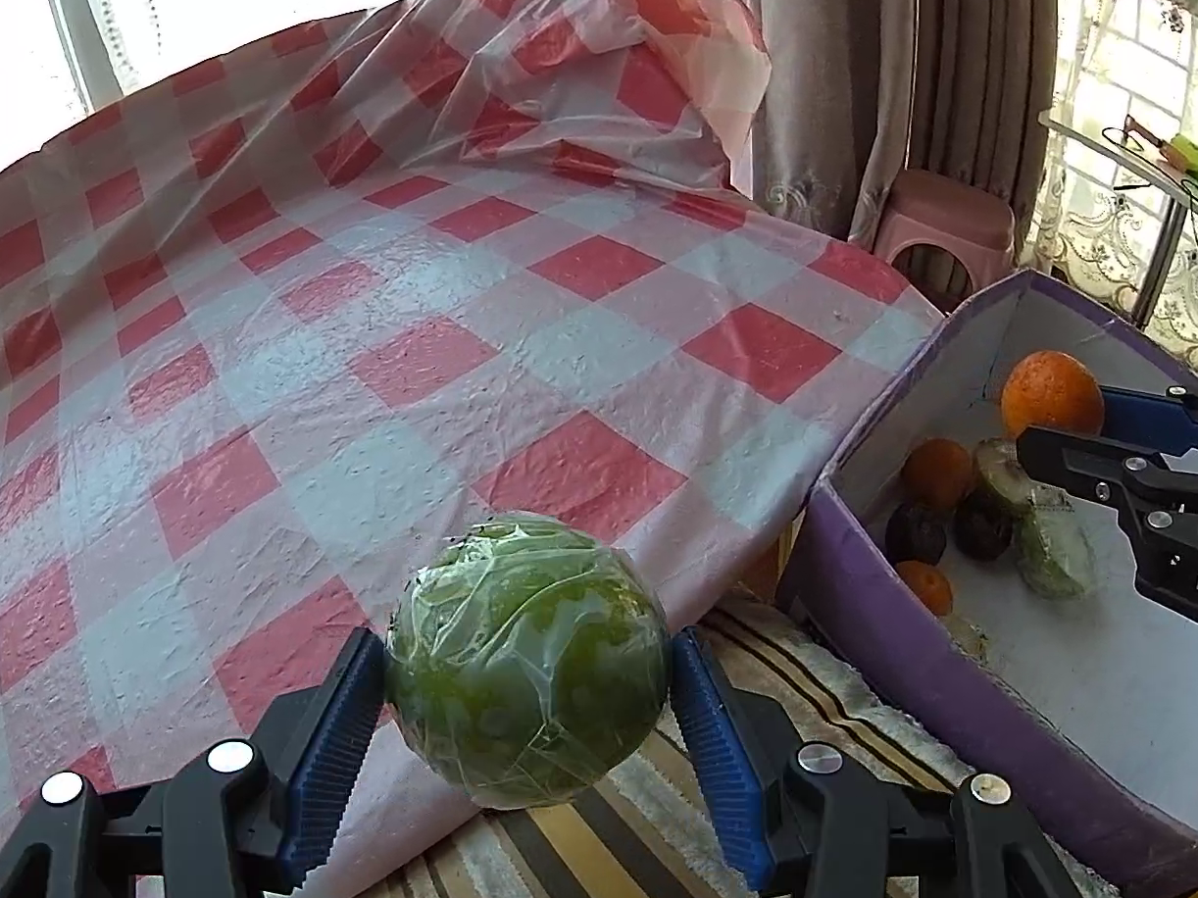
<question>Where along the depth axis is the orange fruit at (1040, 390), counting from the camera (cm)? Tell me briefly.</question>
<answer>The camera is 13.3 cm from the orange fruit at (1040, 390).</answer>
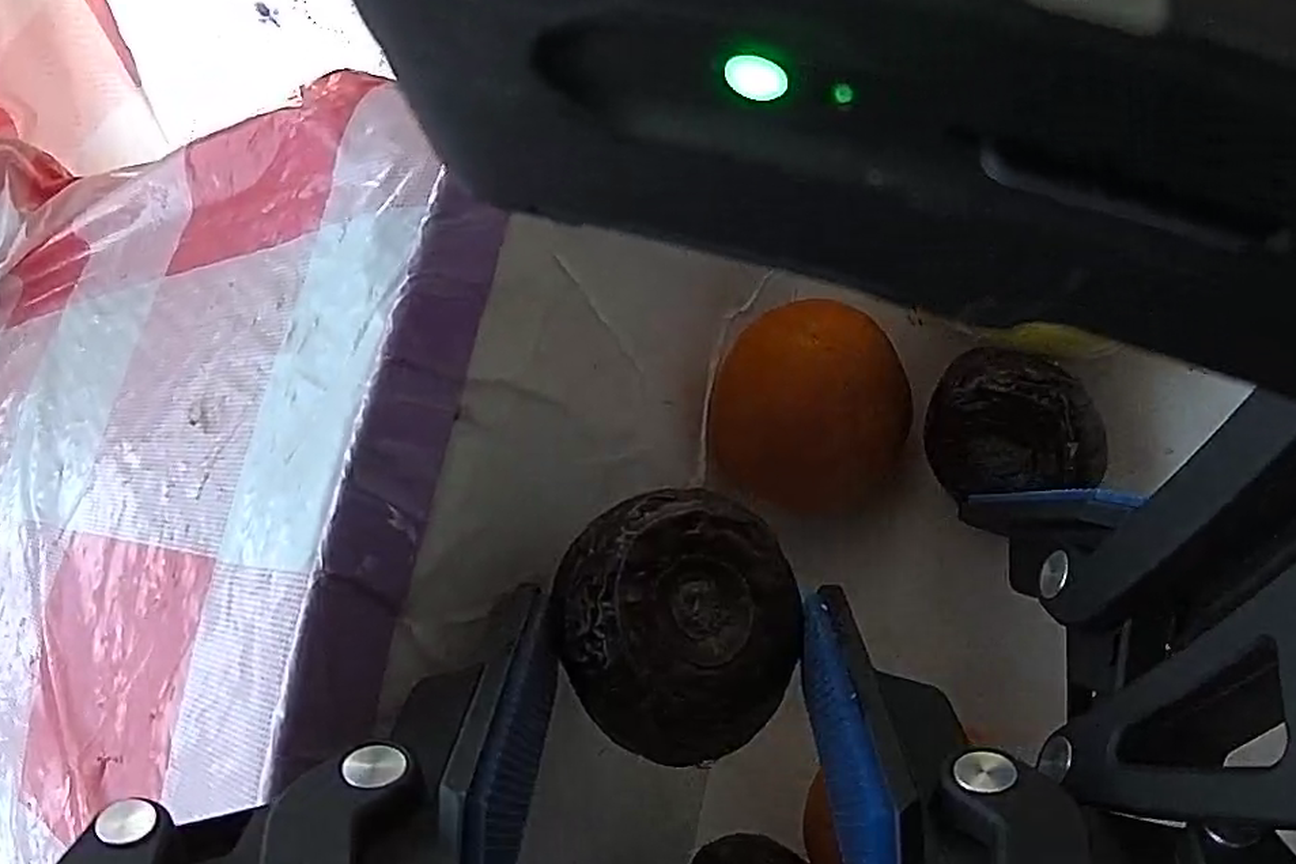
<question>Where along the depth axis is the dark wrinkled fruit at (673, 593), counting from the camera (cm)? Tell me briefly.</question>
<answer>The camera is 11.6 cm from the dark wrinkled fruit at (673, 593).</answer>
